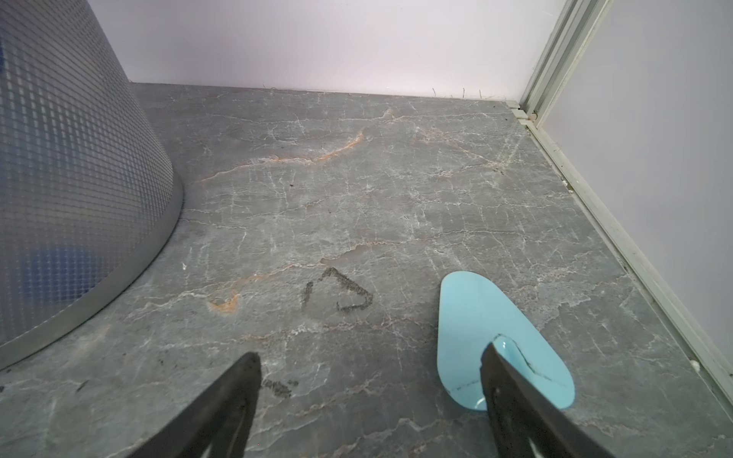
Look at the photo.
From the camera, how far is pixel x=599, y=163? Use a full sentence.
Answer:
The estimated depth of pixel x=599, y=163 from the camera is 32.1 centimetres.
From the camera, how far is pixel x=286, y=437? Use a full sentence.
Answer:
The estimated depth of pixel x=286, y=437 from the camera is 13.4 centimetres.
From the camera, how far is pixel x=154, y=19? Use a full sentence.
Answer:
The estimated depth of pixel x=154, y=19 from the camera is 33.2 centimetres.
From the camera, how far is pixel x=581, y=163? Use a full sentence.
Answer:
The estimated depth of pixel x=581, y=163 from the camera is 34.6 centimetres.
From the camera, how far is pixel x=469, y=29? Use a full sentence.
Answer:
The estimated depth of pixel x=469, y=29 from the camera is 36.2 centimetres.
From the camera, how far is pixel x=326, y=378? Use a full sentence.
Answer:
The estimated depth of pixel x=326, y=378 from the camera is 15.1 centimetres.
